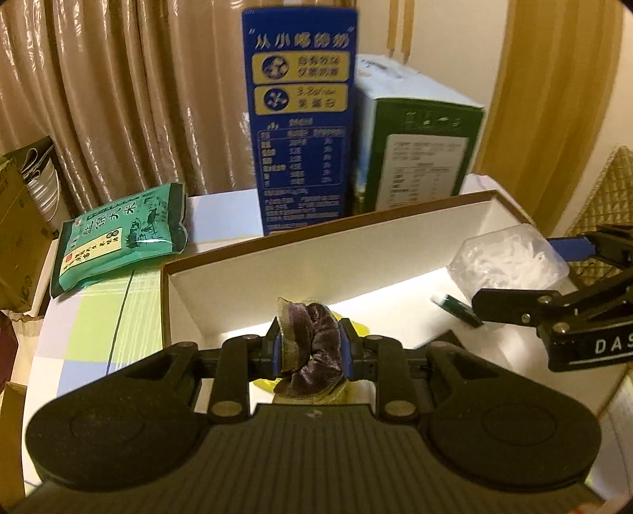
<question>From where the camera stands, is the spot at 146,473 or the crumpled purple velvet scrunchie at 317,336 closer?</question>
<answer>The spot at 146,473.</answer>
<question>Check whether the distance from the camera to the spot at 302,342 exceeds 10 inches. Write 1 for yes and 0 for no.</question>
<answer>0</answer>
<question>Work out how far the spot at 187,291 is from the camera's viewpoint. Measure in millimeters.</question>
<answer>About 220 millimeters.</answer>
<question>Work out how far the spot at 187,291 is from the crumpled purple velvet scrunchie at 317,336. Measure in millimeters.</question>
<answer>About 134 millimeters.</answer>
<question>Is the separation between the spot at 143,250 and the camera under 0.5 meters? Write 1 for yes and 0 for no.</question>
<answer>1</answer>
